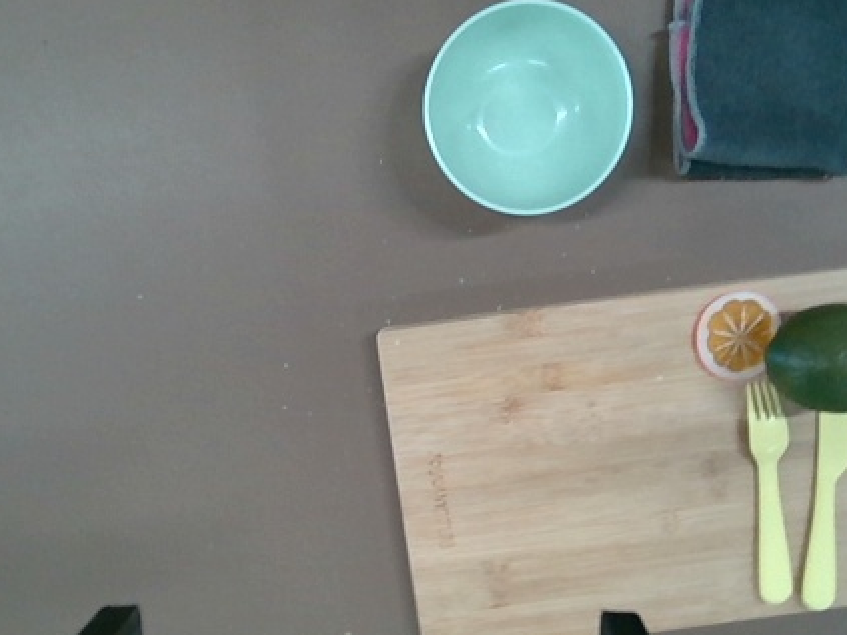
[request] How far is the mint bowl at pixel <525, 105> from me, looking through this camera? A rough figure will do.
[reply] roughly 19 inches
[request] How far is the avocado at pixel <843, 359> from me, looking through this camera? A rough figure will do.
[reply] roughly 18 inches
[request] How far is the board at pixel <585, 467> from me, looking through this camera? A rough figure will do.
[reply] roughly 20 inches
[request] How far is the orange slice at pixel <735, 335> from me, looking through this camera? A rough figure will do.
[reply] roughly 20 inches
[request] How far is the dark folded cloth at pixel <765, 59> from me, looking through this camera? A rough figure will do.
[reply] roughly 18 inches
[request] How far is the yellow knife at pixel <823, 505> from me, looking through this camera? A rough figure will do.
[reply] roughly 20 inches
